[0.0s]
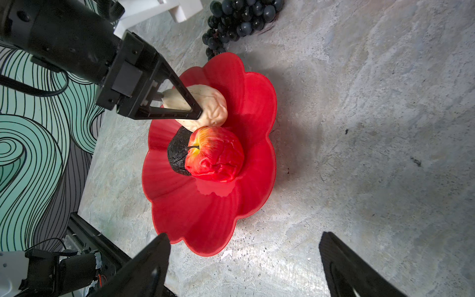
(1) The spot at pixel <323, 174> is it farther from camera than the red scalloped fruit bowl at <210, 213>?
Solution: nope
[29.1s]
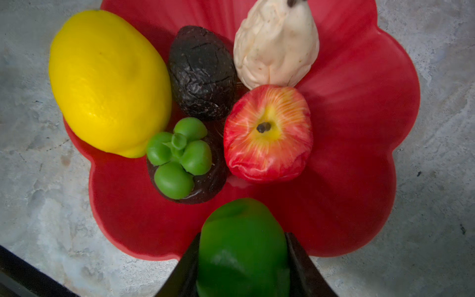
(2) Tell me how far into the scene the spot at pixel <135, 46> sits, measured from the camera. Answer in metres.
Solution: 0.103
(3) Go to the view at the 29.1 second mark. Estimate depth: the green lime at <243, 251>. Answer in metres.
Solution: 0.068
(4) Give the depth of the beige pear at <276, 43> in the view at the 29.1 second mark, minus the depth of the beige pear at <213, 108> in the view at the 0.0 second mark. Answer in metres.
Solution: -0.120
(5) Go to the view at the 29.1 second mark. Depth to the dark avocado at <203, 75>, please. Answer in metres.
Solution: 0.118
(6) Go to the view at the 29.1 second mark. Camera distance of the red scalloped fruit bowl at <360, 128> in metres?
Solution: 0.138
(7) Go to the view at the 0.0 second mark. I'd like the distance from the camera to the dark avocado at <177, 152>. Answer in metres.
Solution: 0.250
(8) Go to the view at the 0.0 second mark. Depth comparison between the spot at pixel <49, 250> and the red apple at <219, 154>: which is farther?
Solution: spot at pixel <49, 250>
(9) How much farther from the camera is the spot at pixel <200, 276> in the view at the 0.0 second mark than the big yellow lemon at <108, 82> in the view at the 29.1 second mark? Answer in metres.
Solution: 0.144
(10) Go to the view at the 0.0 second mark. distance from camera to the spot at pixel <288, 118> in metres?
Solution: 0.222
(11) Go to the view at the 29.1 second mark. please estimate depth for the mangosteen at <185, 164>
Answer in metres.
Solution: 0.104
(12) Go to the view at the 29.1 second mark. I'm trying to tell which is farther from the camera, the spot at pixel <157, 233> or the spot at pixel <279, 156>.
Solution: spot at pixel <157, 233>
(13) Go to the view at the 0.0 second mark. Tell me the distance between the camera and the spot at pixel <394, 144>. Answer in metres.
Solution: 0.160
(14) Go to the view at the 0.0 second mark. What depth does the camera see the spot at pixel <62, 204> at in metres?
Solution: 0.559
